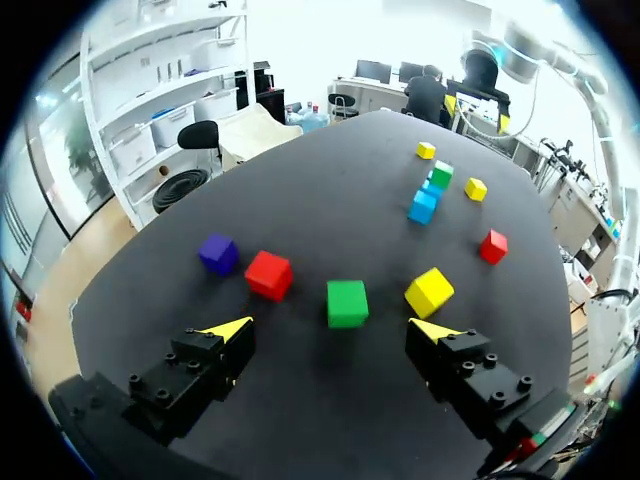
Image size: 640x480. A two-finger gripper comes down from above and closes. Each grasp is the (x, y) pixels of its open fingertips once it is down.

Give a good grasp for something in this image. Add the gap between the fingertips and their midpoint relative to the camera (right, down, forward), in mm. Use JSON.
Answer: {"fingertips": [[200, 287], [242, 235]], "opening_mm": 79, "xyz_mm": [-117, 17, 209]}

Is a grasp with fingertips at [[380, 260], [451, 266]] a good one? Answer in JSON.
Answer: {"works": false, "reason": "misses"}

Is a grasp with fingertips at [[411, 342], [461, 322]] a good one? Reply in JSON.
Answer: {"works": false, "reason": "misses"}

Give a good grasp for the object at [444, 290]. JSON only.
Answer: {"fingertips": [[383, 295], [460, 297]]}

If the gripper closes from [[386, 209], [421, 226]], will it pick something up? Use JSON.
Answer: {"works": false, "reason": "slips"}

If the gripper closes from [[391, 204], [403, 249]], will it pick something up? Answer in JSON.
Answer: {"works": false, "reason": "misses"}

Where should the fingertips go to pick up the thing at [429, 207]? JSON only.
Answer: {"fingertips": [[404, 205], [437, 220]]}

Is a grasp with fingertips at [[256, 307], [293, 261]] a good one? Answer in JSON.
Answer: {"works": true}

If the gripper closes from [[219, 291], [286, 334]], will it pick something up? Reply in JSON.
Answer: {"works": false, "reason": "misses"}

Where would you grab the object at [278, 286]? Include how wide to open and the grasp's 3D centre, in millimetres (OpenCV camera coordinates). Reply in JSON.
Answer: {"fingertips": [[240, 266], [306, 300]], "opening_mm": 80, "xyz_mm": [-57, 36, 195]}

